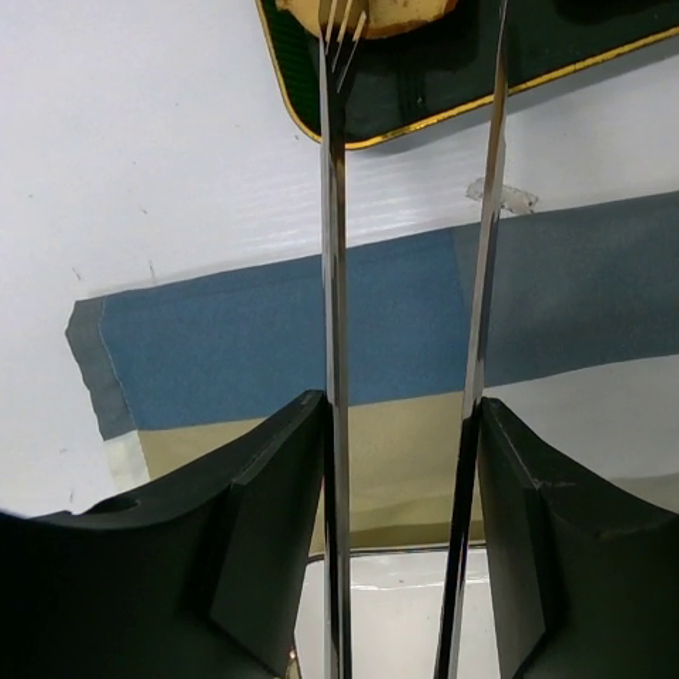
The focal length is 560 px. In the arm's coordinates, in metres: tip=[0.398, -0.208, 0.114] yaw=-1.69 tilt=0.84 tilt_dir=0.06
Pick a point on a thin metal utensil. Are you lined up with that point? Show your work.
Thin metal utensil: at (334, 43)
Where the gripper would land if lowered vertically: (449, 373)
Error right in the picture ~ -0.043 m
Error up in the picture ~ 0.131 m
Picture right, in the arm's axes = (cos(yaw), sin(yaw)) = (cos(-1.69), sin(-1.69)) = (-0.119, -0.993)
Picture up, in the arm's axes = (-sin(yaw), cos(yaw)) = (0.993, -0.119)
Move = error right * picture right + error up * picture up = -0.043 * (-0.119, -0.993) + 0.131 * (0.993, -0.119) = (0.135, 0.027) m
New position = tip + move = (0.398, -0.208) + (0.135, 0.027) = (0.533, -0.181) m
Length of the move = sqrt(0.135**2 + 0.027**2) = 0.138 m
Lined up (within 0.02 m)? 0.138 >= 0.02, so no
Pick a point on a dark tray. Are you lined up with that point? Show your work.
Dark tray: at (426, 77)
Where the gripper would land if lowered vertically: (449, 373)
Error right in the picture ~ -0.010 m
Error up in the picture ~ 0.124 m
Picture right, in the arm's axes = (cos(yaw), sin(yaw)) = (cos(-1.69), sin(-1.69)) = (-0.119, -0.993)
Picture up, in the arm's axes = (-sin(yaw), cos(yaw)) = (0.993, -0.119)
Move = error right * picture right + error up * picture up = -0.010 * (-0.119, -0.993) + 0.124 * (0.993, -0.119) = (0.124, -0.005) m
New position = tip + move = (0.398, -0.208) + (0.124, -0.005) = (0.522, -0.213) m
Length of the move = sqrt(0.124**2 + (-0.005)**2) = 0.124 m
Lined up (within 0.02 m)? 0.124 >= 0.02, so no
